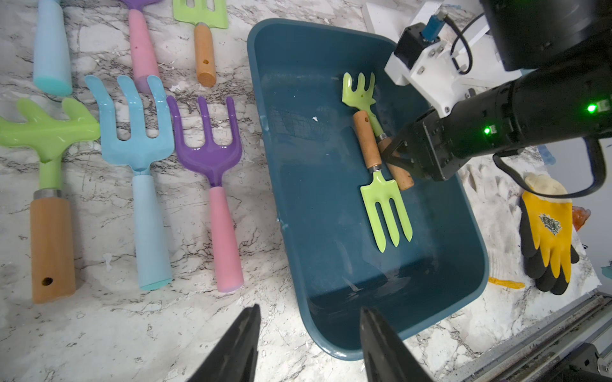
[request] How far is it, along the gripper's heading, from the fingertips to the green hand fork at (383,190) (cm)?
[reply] 22.0 cm.
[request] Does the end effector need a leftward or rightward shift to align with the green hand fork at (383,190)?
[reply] Right.
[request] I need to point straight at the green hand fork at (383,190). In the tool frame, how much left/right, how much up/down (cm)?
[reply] Right by 10.9 cm / down by 4.8 cm.
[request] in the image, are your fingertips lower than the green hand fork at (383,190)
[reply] Yes.
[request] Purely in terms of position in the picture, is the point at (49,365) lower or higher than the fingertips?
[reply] Lower.
